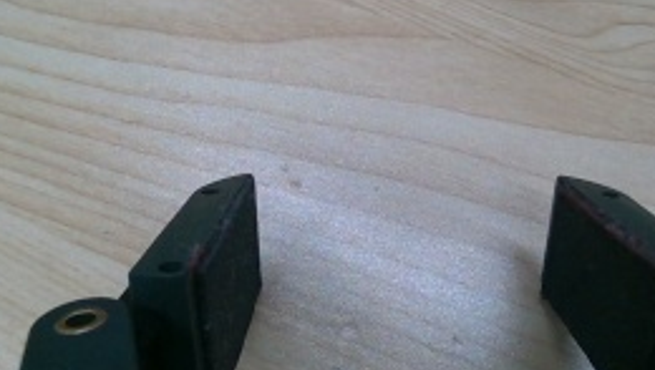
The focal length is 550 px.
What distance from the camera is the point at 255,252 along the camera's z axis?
0.105 metres

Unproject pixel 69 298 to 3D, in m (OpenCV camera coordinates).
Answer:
(-0.052, 0.023, 0.112)

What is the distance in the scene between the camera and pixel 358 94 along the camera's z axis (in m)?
0.136

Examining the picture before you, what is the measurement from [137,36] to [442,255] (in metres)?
0.098

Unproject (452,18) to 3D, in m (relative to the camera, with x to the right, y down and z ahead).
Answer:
(0.034, -0.045, 0.148)

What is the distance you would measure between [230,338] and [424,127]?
0.239 ft

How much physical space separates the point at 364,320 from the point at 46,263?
0.219ft

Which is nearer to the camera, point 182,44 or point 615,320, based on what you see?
point 615,320

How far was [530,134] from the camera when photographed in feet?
0.421

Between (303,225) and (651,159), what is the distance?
0.270ft

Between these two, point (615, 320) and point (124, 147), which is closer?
point (615, 320)

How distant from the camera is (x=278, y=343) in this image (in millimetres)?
106

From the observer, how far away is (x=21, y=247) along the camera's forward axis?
11.8 centimetres

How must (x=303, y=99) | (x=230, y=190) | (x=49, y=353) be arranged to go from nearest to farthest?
(x=49, y=353) < (x=230, y=190) < (x=303, y=99)

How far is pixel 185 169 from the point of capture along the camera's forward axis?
0.416ft

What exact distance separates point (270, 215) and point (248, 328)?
2.5cm

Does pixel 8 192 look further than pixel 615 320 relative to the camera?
Yes

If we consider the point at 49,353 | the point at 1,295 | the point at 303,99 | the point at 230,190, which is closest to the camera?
the point at 49,353

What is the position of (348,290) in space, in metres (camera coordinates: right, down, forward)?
(0.004, 0.021, 0.111)

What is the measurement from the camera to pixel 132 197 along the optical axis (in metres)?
0.124

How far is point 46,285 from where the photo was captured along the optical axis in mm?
114

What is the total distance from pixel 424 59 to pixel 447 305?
66mm

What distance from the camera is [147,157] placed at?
0.129m
